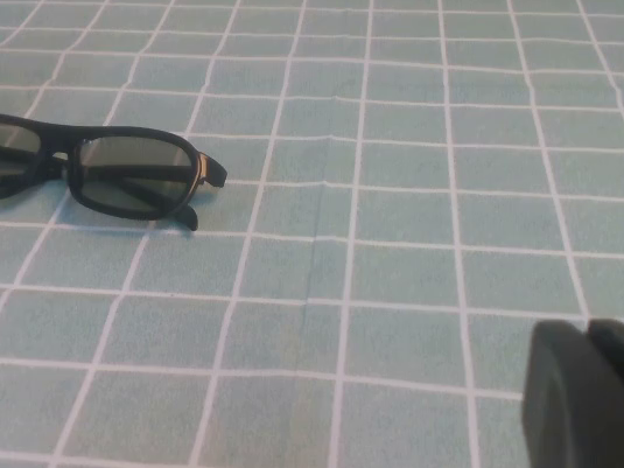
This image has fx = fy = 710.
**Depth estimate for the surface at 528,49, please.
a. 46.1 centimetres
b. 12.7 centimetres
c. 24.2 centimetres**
a

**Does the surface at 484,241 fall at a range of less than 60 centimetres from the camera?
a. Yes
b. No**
a

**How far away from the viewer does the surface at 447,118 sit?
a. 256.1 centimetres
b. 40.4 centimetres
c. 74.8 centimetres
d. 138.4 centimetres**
b

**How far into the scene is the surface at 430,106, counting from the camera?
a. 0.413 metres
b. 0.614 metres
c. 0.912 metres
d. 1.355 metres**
a

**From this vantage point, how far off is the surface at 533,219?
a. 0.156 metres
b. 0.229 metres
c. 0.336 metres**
c

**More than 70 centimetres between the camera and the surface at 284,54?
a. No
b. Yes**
a

